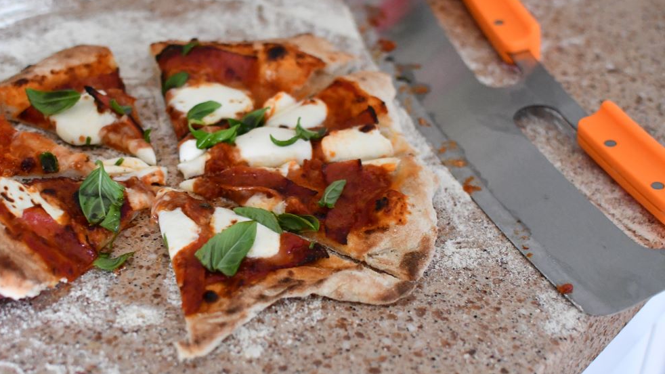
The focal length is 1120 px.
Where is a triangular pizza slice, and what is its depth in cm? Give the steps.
Pixel: (251, 267)
Endpoints: (168, 253), (408, 292)
Size in the image = sqrt((408 - 168)^2 + (292 - 253)^2) = 243 px
True size ≈ 12.4 cm
Depth = focal length * true size / size in the image = 1120 * 12.4 / 243 = 57.2 cm
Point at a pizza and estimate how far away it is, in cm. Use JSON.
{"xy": [236, 197], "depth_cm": 62.5}
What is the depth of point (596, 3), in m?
0.837
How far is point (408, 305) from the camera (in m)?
0.575
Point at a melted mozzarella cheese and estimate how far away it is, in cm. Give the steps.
Pixel: (211, 93)
Endpoints: (170, 97), (252, 104)
Size in the image = sqrt((252 - 170)^2 + (104 - 97)^2) = 82 px
True size ≈ 5.0 cm
Depth = focal length * true size / size in the image = 1120 * 5.0 / 82 = 68.3 cm
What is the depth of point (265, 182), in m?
0.625
